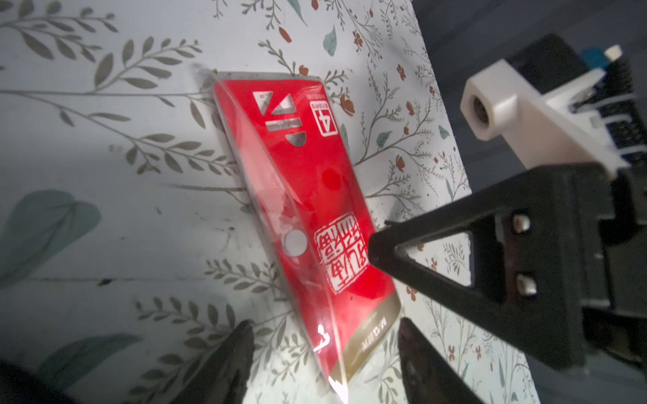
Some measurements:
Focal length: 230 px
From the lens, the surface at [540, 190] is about 83 millimetres away.
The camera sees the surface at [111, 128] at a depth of 87 millimetres.
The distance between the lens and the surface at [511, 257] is 92 millimetres.
